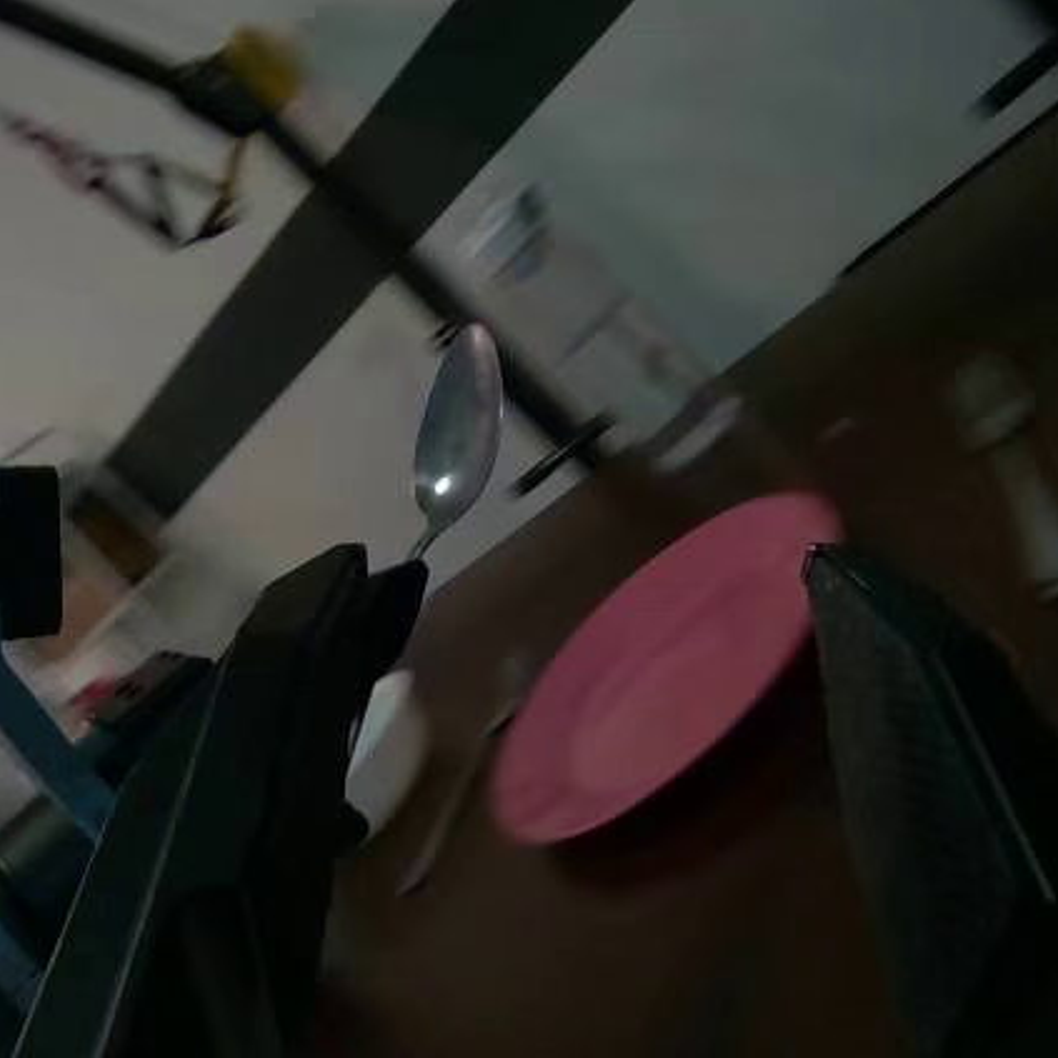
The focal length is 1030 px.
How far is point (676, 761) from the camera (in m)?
0.393
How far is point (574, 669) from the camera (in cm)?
53.4
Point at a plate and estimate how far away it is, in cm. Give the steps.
Pixel: (689, 644)
Opposite edges: (503, 828), (828, 503)
Size in pixels = sqrt((828 - 503)**2 + (828 - 503)**2) = 460 px
Physical size ~ 20.7 cm
Depth = focal length * physical size / size in pixels = 1030 * 20.7 / 460 = 46.4 cm
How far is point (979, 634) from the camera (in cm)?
8.7
